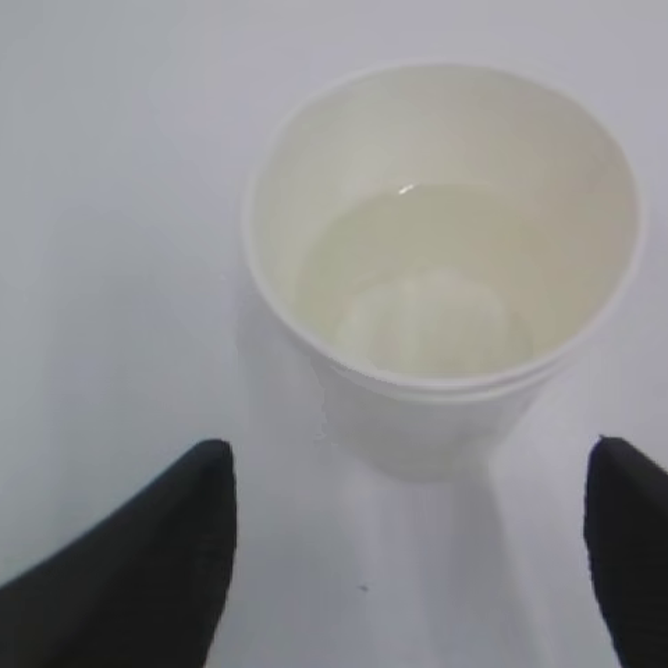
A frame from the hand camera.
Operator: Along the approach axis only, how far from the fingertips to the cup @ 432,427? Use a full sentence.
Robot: To be level with the cup @ 432,427, the gripper must still advance 6.5 centimeters.
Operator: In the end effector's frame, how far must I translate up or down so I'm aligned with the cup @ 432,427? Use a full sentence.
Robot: The up/down offset of the cup @ 432,427 from the tool axis, in the gripper frame, is 2.6 centimeters down.
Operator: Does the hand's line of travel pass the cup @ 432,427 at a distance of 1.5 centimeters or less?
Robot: nope
